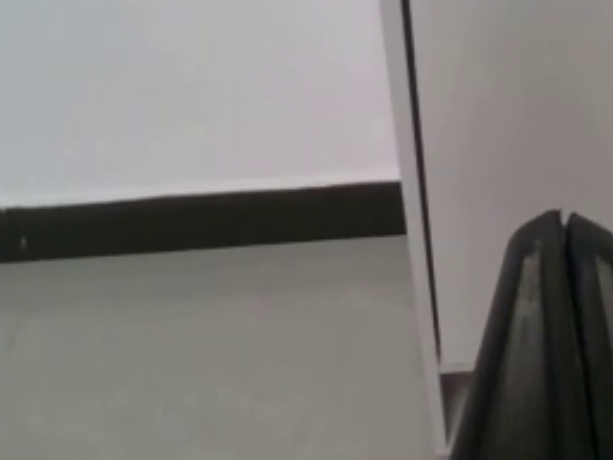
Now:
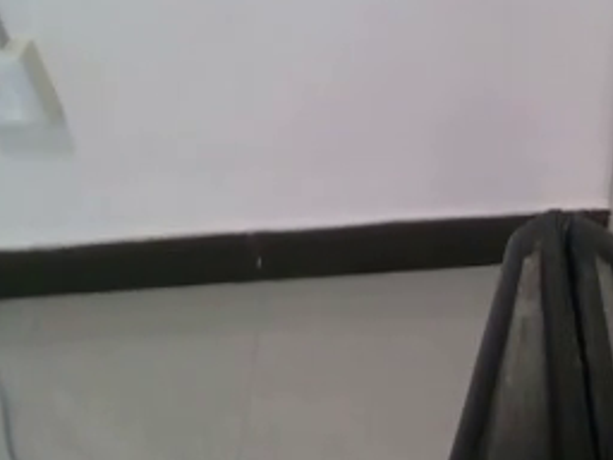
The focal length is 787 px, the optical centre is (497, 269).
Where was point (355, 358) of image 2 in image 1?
[113, 353]
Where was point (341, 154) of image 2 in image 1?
[77, 124]
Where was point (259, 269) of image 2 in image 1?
[15, 250]
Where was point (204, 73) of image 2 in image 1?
out of view
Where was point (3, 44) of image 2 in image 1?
out of view
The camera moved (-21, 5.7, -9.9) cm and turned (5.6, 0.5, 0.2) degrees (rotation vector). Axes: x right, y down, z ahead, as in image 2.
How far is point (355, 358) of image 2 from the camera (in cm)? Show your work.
Same point in image 1: (113, 353)
Lens distortion: small
Without the rotation = (113, 353) rotated by (-5.6, -0.5, -0.2) degrees = (99, 434)
Shift in x = 99 - 355 = -256 px
Pixels from centre = 99 - 497 = -398 px
Depth = (focal length * move right - pixels from centre * move ahead) / shift = (787 * (-21) - (-398) * (-9.9)) / (-256) = (-16527 - 3940.2) / (-256) = -20467.2 / (-256) = 80.0 cm
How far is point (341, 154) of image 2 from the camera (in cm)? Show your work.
Same point in image 1: (77, 124)
Lens distortion: small
Without the rotation = (77, 124) rotated by (-5.6, -0.5, -0.2) degrees = (73, 203)
Shift in x = 73 - 341 = -268 px
Pixels from centre = 73 - 497 = -424 px
Depth = (focal length * move right - pixels from centre * move ahead) / shift = (787 * (-21) - (-424) * (-9.9)) / (-268) = (-16527 - 4197.6) / (-268) = -20724.6 / (-268) = 77.3 cm
